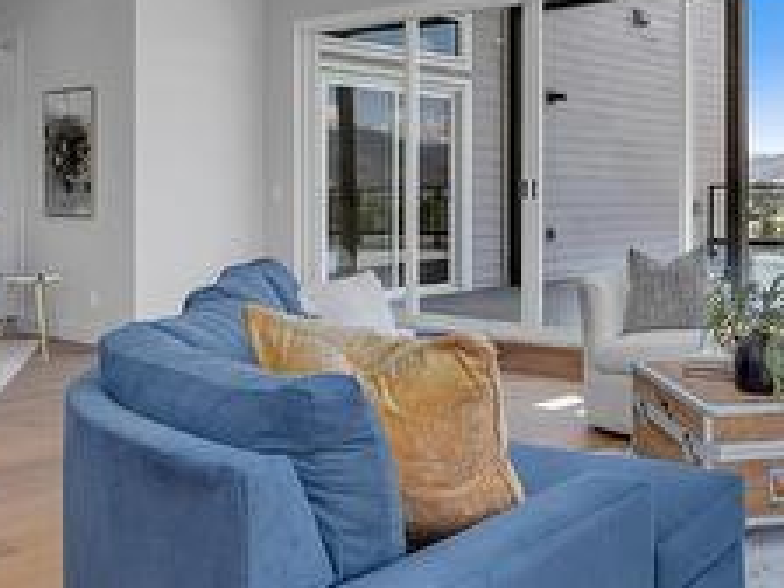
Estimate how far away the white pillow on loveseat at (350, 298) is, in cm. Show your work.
Opposite edges: (302, 301), (391, 301)
Actual span ≈ 31.7 cm
Apparent span = 391 - 302 = 89 px
Focal length ≈ 1030 px
Depth = focal length × actual span / apparent span = 1030 × 31.7 / 89 = 366.9 cm
